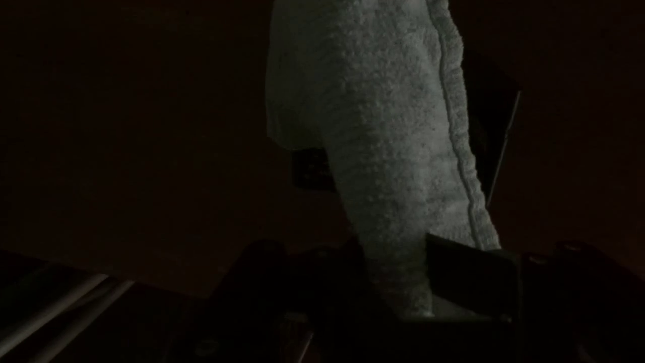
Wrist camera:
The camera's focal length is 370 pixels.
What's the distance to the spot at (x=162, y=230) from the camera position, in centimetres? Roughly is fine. ~48 centimetres
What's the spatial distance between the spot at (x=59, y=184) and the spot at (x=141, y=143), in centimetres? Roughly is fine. ~15 centimetres
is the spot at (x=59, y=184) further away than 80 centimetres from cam No
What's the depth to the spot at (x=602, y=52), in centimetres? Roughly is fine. ~30 centimetres
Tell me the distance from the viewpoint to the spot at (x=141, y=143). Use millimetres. ~421 millimetres
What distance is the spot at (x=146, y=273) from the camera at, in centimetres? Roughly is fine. ~53 centimetres
